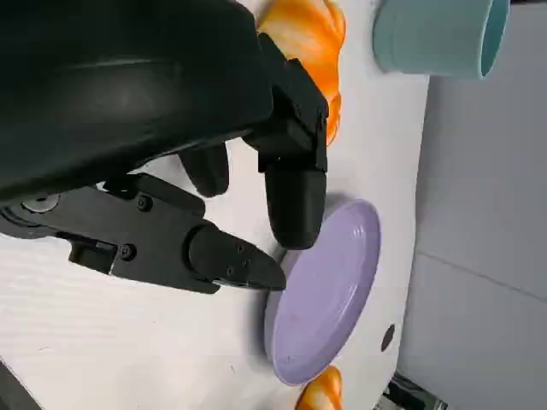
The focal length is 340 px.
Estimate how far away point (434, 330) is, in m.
0.645
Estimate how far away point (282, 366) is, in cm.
32.1
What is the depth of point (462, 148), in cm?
46.6
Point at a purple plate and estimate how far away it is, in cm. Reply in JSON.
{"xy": [329, 300], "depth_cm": 38.5}
